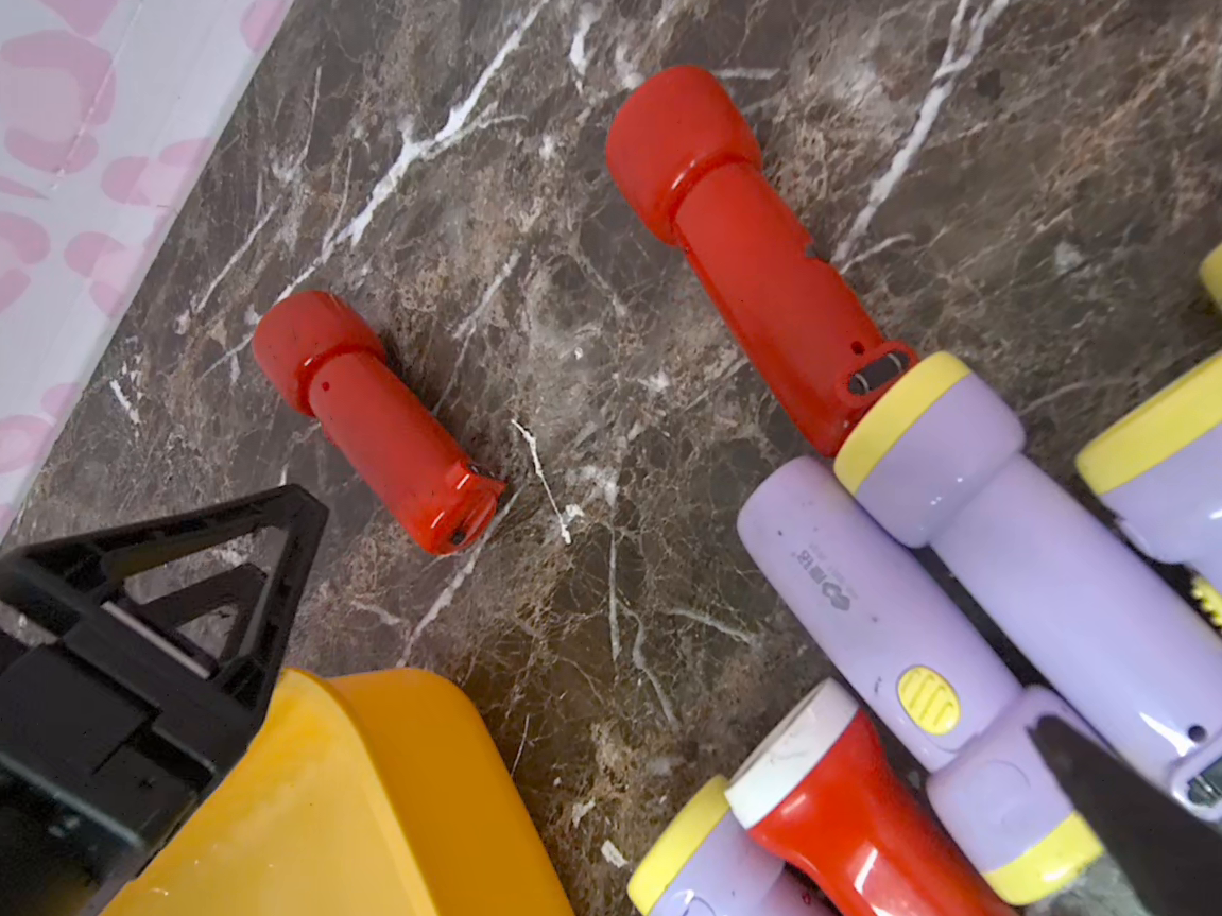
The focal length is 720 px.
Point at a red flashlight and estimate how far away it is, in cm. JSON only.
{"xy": [678, 147], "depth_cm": 21.9}
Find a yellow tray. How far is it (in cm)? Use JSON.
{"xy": [354, 908], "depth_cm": 27.6}
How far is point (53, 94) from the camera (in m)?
0.371
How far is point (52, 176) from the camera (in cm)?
37.4
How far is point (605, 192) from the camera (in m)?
0.277
